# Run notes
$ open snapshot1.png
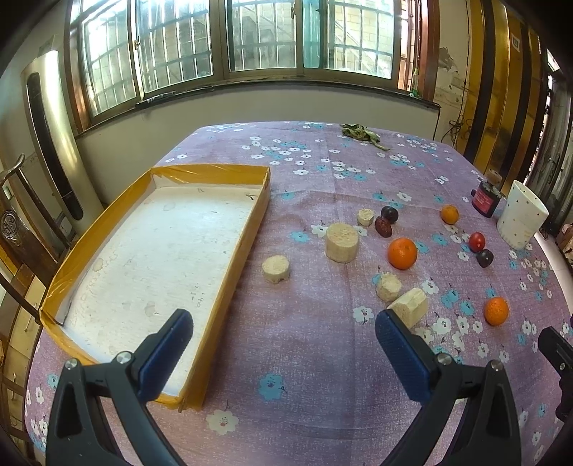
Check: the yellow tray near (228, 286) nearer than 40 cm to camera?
Yes
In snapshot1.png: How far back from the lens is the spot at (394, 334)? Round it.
9 cm
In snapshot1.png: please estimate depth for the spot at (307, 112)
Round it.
111 cm
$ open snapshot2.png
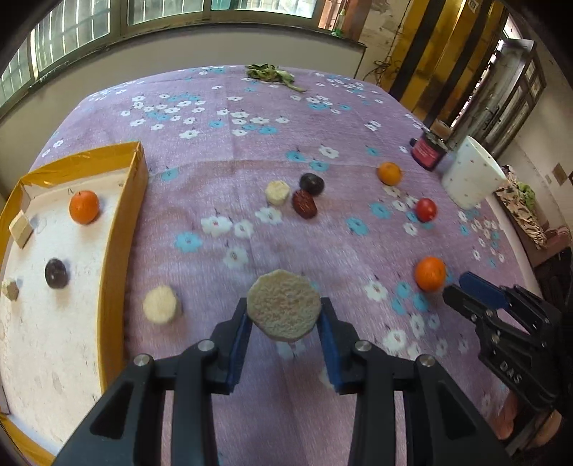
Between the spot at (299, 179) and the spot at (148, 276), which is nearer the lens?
The spot at (148, 276)
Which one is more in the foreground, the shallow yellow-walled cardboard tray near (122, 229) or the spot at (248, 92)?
The shallow yellow-walled cardboard tray near (122, 229)
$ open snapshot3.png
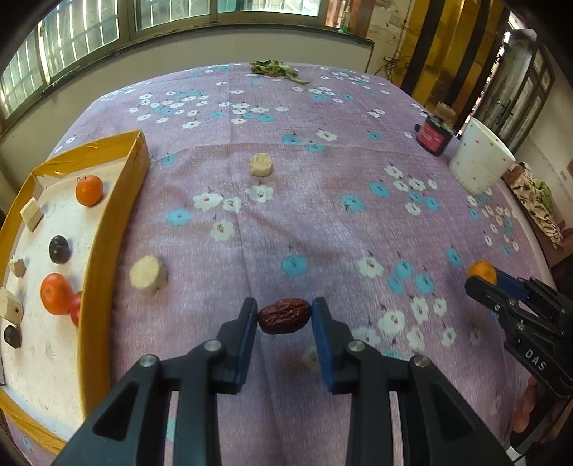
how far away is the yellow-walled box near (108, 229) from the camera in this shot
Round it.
13 cm
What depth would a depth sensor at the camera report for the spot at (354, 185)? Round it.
22 cm
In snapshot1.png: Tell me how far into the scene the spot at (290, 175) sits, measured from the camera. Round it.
37 cm
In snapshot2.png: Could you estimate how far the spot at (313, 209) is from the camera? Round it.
20 cm
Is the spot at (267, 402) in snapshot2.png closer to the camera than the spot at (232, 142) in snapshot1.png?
Yes
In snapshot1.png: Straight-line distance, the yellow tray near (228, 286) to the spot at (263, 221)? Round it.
13 cm
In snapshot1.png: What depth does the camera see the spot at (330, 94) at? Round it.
101 cm
